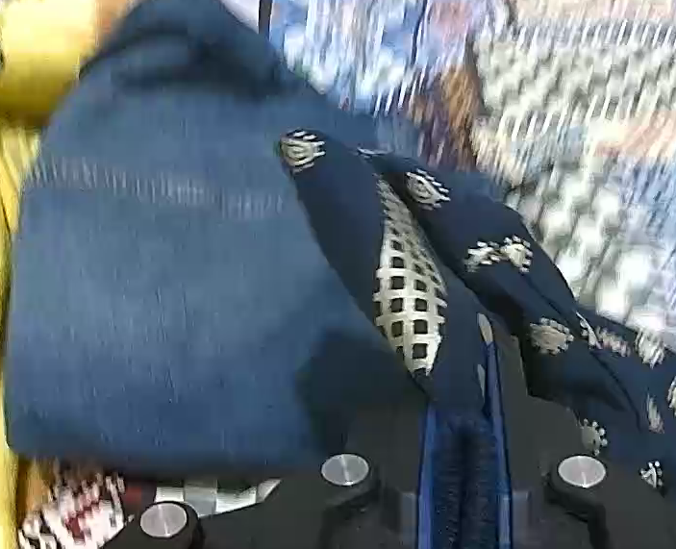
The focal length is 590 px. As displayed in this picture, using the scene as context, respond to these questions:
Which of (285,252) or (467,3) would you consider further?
(467,3)

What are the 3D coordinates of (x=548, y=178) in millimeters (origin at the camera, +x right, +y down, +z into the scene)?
(113, -52, 301)

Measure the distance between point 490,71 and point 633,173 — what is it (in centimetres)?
13.4

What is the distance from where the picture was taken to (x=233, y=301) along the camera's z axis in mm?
269

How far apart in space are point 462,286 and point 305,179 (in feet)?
0.156

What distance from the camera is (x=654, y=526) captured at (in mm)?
62

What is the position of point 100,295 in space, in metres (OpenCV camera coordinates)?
(-0.107, 0.011, 0.249)

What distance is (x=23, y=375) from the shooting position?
231 millimetres

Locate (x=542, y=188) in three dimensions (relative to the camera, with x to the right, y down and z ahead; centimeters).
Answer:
(10.9, -4.5, 30.0)

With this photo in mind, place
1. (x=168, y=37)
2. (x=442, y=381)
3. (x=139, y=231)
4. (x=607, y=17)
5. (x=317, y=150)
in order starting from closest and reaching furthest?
1. (x=442, y=381)
2. (x=317, y=150)
3. (x=139, y=231)
4. (x=168, y=37)
5. (x=607, y=17)

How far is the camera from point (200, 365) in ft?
0.793

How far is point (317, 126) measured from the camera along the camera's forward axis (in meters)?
0.373

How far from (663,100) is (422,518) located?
40.0 cm

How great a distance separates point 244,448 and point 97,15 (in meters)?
0.297

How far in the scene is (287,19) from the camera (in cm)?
39.7

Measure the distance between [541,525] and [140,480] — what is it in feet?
0.706

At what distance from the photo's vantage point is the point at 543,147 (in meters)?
0.321

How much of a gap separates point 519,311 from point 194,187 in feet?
0.736

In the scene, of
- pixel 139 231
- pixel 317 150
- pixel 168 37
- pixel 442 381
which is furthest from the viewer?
pixel 168 37

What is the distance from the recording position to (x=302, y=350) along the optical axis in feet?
0.819

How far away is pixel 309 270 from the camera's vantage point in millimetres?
289

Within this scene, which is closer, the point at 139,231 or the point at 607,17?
the point at 139,231

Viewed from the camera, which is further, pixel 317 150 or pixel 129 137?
pixel 129 137
